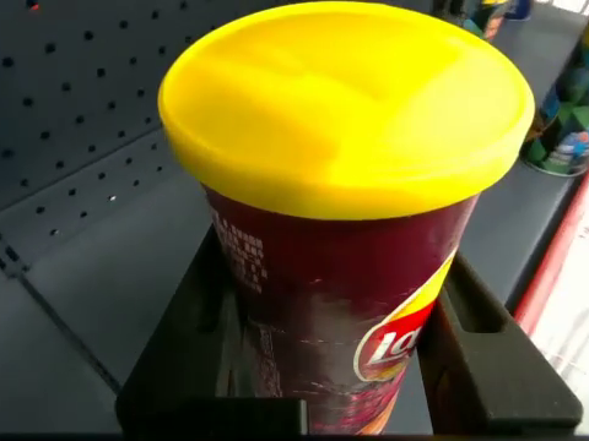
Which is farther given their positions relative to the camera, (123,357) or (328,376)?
(123,357)

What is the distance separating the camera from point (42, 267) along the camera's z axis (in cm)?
30.7

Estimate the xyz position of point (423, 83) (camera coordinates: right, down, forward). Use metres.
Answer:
(0.022, -0.024, 0.070)

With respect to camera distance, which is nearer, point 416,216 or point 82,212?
point 416,216

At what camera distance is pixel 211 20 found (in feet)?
1.093

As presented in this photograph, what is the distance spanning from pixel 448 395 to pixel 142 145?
0.317 m

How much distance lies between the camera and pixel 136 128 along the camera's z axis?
32.4 centimetres

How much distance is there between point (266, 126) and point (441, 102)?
2.9cm

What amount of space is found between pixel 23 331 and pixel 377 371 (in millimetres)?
275

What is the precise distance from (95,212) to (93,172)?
1.42 inches

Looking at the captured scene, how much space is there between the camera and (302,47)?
7.9 cm

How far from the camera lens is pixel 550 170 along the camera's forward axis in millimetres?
392

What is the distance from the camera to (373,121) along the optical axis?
6.3cm

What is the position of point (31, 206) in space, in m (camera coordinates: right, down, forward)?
(-0.188, -0.010, 0.283)

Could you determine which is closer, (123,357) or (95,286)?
(123,357)

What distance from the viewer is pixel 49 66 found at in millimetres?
255

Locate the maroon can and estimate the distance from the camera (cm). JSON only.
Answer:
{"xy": [329, 282], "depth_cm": 7.0}

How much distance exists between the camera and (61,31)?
0.824 feet
